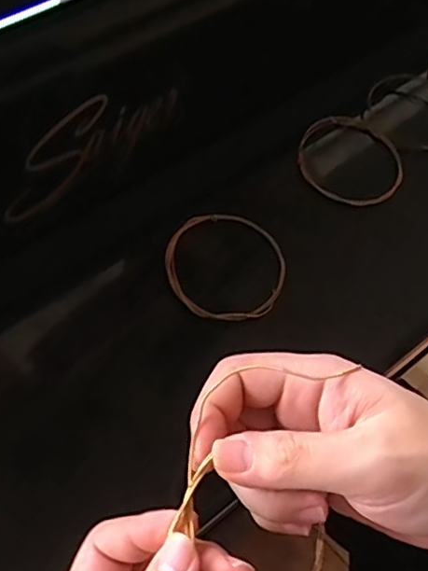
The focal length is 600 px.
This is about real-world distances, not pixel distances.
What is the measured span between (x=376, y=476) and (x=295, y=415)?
1.73 inches

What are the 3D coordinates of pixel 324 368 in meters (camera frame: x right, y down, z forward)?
(0.043, 0.032, 0.232)

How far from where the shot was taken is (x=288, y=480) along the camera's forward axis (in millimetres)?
208

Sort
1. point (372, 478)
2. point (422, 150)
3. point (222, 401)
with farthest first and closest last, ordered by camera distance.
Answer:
1. point (422, 150)
2. point (222, 401)
3. point (372, 478)

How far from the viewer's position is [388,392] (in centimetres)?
22.3

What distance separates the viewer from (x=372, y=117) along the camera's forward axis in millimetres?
434

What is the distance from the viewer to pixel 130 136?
1.174 ft

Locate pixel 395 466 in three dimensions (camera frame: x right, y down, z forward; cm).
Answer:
(6.2, 6.2, 20.1)

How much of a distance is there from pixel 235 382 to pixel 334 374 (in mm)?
38

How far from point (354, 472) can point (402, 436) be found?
0.90 inches

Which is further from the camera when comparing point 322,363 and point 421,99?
point 421,99

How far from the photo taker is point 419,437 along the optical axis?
212 millimetres

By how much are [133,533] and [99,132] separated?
0.718 feet

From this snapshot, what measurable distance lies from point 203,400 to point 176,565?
0.059m

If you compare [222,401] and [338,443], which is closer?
[338,443]

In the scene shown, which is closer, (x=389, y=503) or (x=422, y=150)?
(x=389, y=503)

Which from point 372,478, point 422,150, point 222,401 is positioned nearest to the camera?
point 372,478

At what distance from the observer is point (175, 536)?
0.205 meters

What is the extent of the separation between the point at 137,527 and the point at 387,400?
10.3cm

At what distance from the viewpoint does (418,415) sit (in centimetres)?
22.0

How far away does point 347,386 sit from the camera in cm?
22.6

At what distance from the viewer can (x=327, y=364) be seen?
0.236 meters

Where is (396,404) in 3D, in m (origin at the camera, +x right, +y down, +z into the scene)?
(0.068, 0.044, 0.220)
